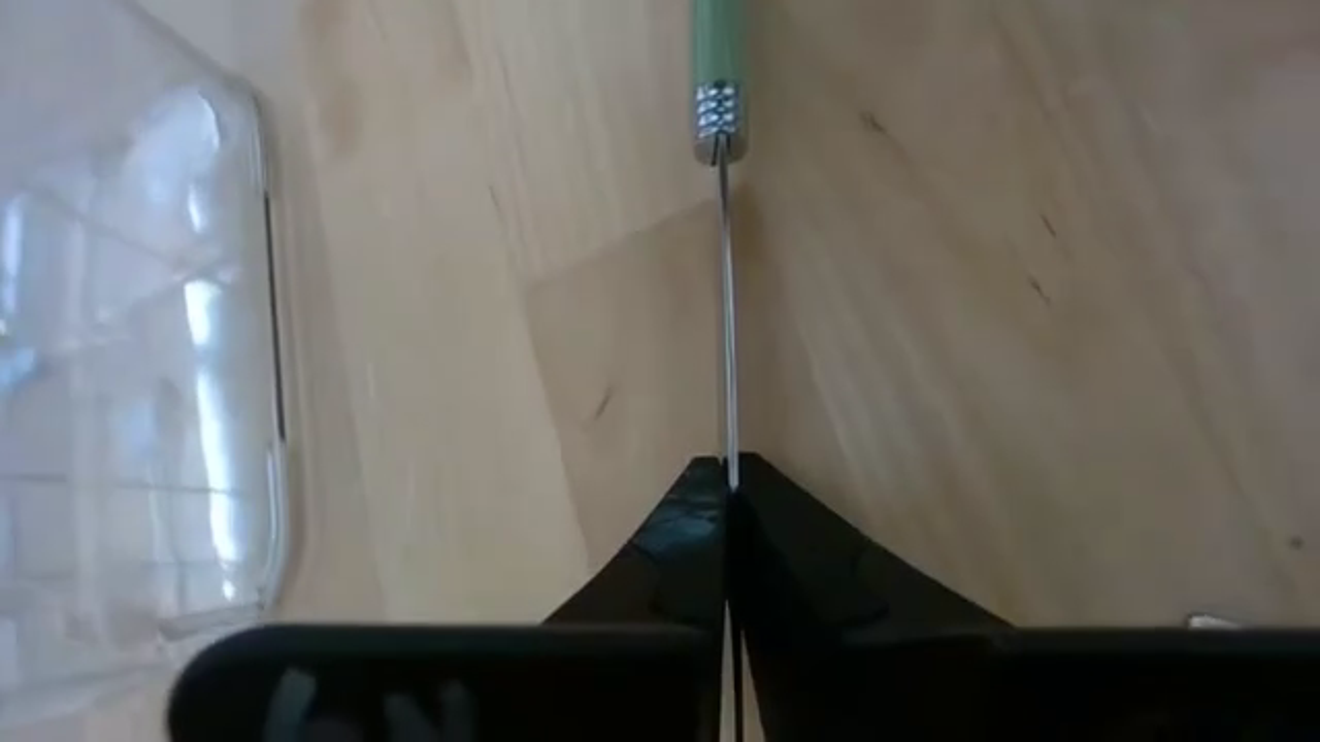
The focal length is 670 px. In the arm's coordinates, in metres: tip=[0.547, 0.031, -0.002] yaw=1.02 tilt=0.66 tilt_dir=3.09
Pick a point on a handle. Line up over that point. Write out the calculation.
Handle: pixel (716, 60)
Going straight down, the gripper lands at: (726, 493)
Offset right in the image ≈ 0.005 m
Offset up in the image ≈ 0.066 m
Image right, in the arm's axes = (cos(yaw), sin(yaw)) = (cos(1.02), sin(1.02)) = (0.523, 0.852)
Image up, in the arm's axes = (-sin(yaw), cos(yaw)) = (-0.852, 0.523)
Move = offset right · image right + offset up · image up = 0.005 · (0.523, 0.852) + 0.066 · (-0.852, 0.523) = (-0.054, 0.039) m
Goal = tip + move = (0.547, 0.031) + (-0.054, 0.039) = (0.493, 0.070) m
Distance to move = √((-0.054)² + 0.039²) = 0.067 m
Already lined up (within 0.02 m)? 0.067 ≥ 0.02, so no
